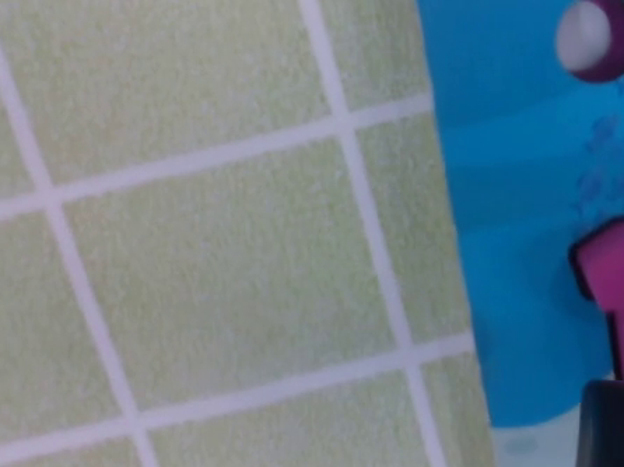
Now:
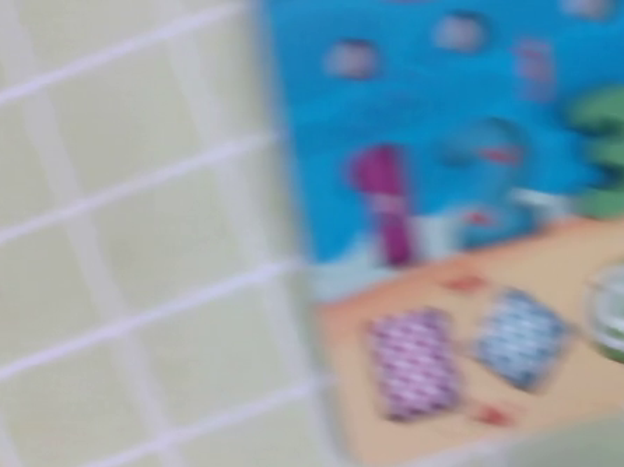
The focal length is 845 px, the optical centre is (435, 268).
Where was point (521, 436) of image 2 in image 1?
out of view
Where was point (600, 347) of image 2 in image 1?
out of view
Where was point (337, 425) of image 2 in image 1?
out of view
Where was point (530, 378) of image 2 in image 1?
out of view
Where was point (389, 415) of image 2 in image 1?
out of view
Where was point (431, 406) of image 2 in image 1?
out of view
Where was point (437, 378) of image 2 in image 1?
out of view
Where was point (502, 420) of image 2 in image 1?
out of view
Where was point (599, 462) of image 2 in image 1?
out of view
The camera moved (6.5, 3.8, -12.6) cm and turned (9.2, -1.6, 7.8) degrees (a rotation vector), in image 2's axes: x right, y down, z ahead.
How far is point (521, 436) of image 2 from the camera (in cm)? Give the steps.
Same point in image 1: out of view, so can't triangulate
Depth ≈ 26.0 cm
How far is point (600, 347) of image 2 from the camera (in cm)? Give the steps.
Same point in image 1: out of view, so can't triangulate
Depth ≈ 25.6 cm
